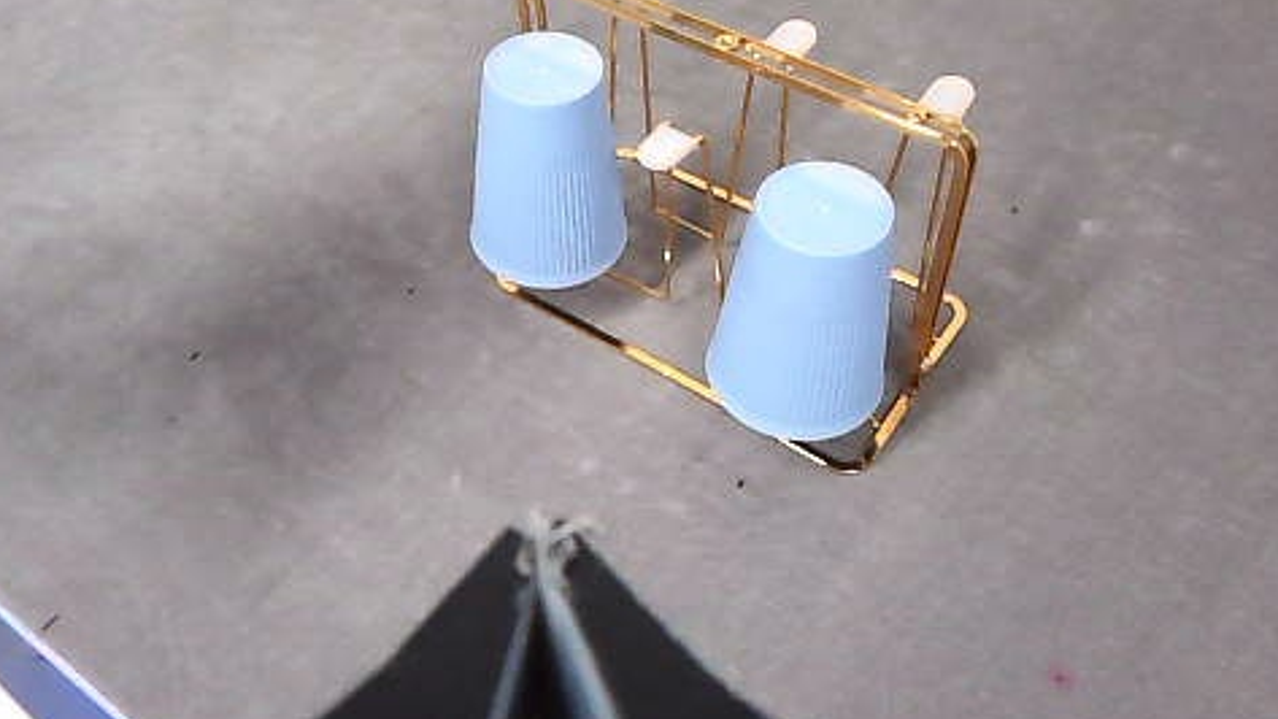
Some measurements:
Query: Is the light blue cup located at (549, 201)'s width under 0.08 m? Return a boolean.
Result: true
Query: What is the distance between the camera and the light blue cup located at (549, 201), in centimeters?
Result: The depth is 54.7 cm.
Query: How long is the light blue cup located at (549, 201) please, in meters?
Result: It's 0.119 m long.
